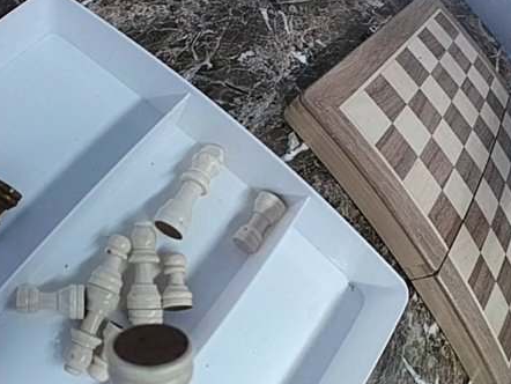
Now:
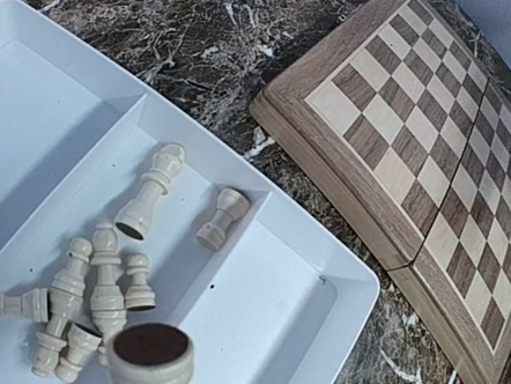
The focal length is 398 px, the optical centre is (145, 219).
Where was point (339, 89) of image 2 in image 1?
[371, 99]
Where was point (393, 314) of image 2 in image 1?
[415, 322]
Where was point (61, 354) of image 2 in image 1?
[96, 352]
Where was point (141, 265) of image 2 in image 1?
[179, 264]
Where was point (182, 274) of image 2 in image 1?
[217, 275]
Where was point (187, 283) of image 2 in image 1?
[223, 285]
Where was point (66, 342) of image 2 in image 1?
[101, 340]
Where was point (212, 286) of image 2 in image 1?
[248, 289]
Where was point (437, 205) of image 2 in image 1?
[461, 217]
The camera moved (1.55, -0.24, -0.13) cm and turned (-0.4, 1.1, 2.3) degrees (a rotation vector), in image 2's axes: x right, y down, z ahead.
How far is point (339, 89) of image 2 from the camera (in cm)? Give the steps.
Same point in image 1: (371, 99)
Lens distortion: too large to triangulate
Depth ≈ 23.3 cm
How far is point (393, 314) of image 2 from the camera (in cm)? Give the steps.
Same point in image 1: (415, 322)
Lens distortion: too large to triangulate
Depth ≈ 22.6 cm
